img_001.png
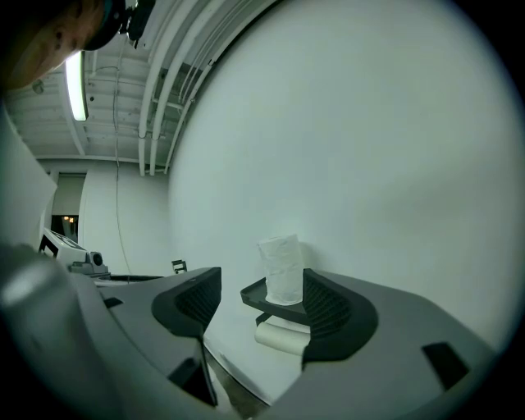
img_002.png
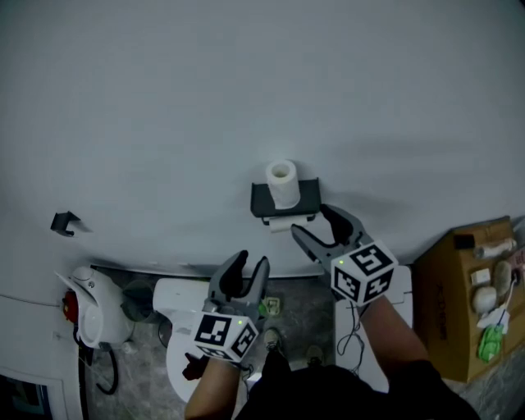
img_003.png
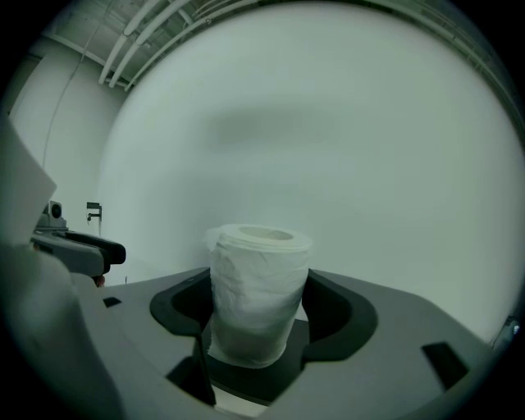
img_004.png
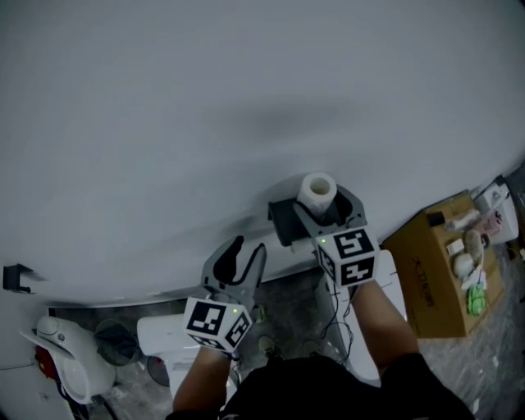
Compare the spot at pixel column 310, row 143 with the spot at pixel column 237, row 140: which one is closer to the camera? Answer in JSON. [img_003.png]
{"value": "spot at pixel column 310, row 143"}
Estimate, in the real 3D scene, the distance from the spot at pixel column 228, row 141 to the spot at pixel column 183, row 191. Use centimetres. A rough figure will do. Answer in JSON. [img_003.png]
{"value_cm": 10}
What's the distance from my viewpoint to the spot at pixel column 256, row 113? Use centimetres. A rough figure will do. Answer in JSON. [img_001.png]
{"value_cm": 35}
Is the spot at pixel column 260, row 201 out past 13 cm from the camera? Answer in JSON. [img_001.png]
{"value": true}
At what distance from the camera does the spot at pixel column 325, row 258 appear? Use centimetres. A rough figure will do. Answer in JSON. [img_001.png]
{"value_cm": 20}
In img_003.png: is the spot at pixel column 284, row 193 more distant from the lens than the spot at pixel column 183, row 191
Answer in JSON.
{"value": false}
